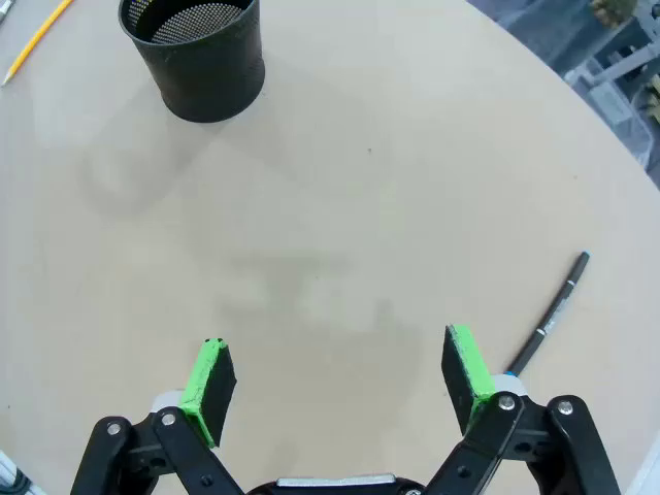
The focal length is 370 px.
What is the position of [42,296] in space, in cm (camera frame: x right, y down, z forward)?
(-21.3, 3.1, 21.8)

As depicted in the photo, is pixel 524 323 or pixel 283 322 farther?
pixel 524 323

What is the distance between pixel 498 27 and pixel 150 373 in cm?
42.3

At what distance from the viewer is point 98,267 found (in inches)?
8.93

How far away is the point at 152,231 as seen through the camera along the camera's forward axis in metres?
0.235

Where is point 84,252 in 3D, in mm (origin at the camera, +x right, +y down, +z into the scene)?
(-175, -2, 226)

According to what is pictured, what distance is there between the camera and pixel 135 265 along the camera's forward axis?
23.1 cm

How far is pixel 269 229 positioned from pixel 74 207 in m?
0.149

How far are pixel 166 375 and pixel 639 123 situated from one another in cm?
186.8

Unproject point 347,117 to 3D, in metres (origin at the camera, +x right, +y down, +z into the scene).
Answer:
(0.012, -0.101, 0.261)

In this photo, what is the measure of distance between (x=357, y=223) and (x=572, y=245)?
0.642 ft

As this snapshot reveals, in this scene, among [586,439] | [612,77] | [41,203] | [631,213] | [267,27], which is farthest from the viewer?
[612,77]

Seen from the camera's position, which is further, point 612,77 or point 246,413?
point 612,77

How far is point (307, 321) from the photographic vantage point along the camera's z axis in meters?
0.244

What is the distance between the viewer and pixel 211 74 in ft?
0.631

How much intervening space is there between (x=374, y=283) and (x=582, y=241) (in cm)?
20.0

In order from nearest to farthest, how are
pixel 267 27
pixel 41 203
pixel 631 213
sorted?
1. pixel 41 203
2. pixel 267 27
3. pixel 631 213

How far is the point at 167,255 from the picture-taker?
0.235m

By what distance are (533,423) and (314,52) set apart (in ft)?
0.917

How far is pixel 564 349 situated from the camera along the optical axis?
0.888ft

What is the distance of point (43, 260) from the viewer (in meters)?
0.220

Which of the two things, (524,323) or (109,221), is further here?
(524,323)

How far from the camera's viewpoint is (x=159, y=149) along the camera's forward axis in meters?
0.240
